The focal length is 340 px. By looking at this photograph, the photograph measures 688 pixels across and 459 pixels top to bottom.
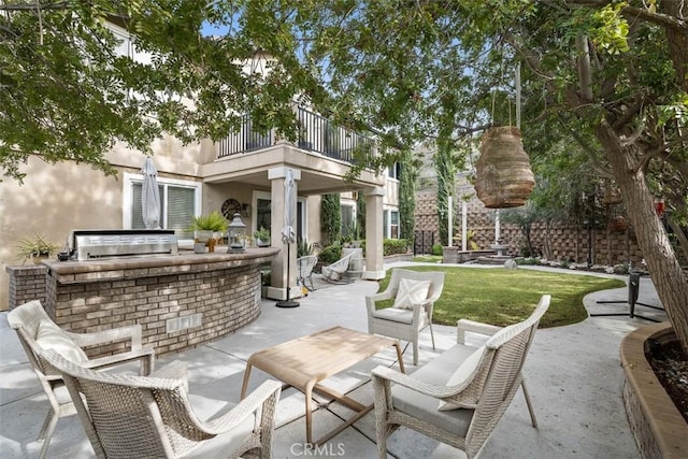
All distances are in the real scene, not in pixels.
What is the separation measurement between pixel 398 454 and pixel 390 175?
1604 cm

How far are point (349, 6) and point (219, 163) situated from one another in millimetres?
6044

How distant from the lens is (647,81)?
2986 millimetres

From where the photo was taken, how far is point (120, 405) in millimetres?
1530

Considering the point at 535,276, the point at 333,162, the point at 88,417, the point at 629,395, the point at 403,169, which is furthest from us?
the point at 403,169

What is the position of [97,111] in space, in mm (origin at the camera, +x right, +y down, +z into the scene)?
(-2729, -1308, 3715)

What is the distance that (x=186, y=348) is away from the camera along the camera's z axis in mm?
4434

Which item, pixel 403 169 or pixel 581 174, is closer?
pixel 581 174

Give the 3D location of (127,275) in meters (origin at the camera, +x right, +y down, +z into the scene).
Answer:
(-2.44, 0.52, 3.78)

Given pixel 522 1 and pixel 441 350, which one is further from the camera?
pixel 441 350

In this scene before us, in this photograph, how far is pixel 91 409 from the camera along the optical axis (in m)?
1.64

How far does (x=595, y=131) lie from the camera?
3396 millimetres

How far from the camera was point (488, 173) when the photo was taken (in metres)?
2.50

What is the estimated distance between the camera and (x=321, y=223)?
42.1 ft

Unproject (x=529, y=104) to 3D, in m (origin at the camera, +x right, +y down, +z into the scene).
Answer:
(2.50, -1.68, 4.52)

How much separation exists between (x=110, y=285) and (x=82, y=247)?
78cm

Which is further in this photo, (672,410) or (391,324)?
(391,324)

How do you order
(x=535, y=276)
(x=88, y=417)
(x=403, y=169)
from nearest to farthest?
(x=88, y=417), (x=535, y=276), (x=403, y=169)

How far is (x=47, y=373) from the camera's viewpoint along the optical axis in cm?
227

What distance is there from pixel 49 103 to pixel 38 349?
3.88 metres

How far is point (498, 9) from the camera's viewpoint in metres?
2.54

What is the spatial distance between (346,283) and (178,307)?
19.9 feet

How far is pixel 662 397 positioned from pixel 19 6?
530 centimetres
